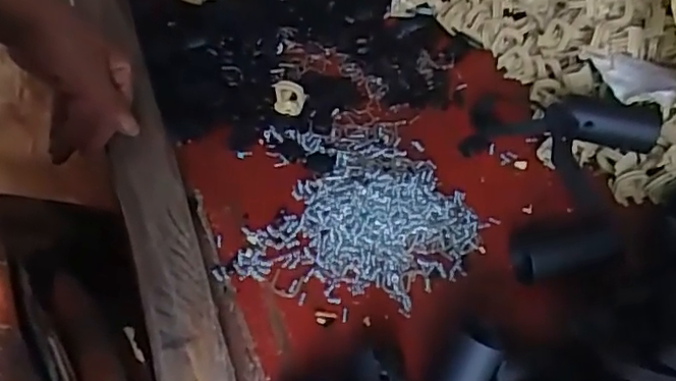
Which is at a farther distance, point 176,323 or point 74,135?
point 74,135

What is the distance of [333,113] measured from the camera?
471 mm

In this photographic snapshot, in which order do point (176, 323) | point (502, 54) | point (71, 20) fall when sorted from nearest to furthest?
point (176, 323), point (71, 20), point (502, 54)

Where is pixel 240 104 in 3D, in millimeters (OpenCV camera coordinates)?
(-75, -66, 469)

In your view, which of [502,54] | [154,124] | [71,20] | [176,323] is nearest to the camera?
[176,323]

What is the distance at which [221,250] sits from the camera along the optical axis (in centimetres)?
40.0

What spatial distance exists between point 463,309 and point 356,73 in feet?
0.73

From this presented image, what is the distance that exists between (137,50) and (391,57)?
0.20 meters

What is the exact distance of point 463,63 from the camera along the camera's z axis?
0.52 meters

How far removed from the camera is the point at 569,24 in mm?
475

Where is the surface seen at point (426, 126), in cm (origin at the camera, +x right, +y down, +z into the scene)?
(6.9, -4.9, 47.2)

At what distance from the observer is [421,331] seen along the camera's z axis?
0.36m

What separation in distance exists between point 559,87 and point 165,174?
30.1 cm

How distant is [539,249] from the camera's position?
0.39 m

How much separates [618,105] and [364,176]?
0.18m

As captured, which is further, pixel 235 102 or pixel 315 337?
pixel 235 102

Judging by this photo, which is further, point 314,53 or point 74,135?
point 314,53

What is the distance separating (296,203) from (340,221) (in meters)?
0.04

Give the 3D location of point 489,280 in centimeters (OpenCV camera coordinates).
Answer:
(9.7, 5.8, 38.7)

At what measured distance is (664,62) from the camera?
0.44 m

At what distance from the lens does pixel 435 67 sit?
50.9 centimetres

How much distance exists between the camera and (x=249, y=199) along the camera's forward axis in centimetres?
42.6

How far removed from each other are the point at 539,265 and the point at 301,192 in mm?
166
